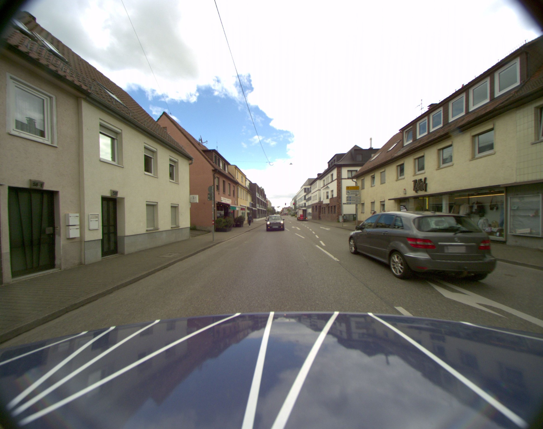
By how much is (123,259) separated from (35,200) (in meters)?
3.04

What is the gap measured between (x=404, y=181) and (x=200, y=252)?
50.4 ft

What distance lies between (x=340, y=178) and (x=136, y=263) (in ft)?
98.0

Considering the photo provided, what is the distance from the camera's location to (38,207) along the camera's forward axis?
195 inches

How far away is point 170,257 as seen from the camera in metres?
7.69

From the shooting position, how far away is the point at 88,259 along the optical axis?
19.4 ft

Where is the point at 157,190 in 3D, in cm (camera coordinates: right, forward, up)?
(-557, 924, 127)

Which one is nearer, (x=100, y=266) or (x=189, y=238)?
(x=100, y=266)

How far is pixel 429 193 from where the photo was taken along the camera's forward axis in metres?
12.3

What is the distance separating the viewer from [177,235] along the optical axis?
11053 millimetres

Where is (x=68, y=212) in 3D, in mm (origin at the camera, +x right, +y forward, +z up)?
(-5905, 5511, 120)

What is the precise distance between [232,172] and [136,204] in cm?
1802

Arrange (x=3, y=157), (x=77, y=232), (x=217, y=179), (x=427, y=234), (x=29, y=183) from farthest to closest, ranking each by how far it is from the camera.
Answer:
(x=217, y=179) > (x=77, y=232) > (x=29, y=183) > (x=3, y=157) > (x=427, y=234)

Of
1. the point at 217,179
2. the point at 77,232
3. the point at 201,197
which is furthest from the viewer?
the point at 217,179

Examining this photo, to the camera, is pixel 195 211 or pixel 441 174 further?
pixel 195 211

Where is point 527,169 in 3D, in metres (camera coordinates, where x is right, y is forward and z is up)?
(9.92, 7.41, 1.82)

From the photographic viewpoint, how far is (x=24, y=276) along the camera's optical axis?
465 cm

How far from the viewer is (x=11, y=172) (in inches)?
171

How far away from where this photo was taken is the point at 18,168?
14.6 feet

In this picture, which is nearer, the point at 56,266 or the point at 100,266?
the point at 56,266

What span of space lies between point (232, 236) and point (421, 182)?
13.9 m

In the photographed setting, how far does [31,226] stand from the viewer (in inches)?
223

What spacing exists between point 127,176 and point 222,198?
469 inches
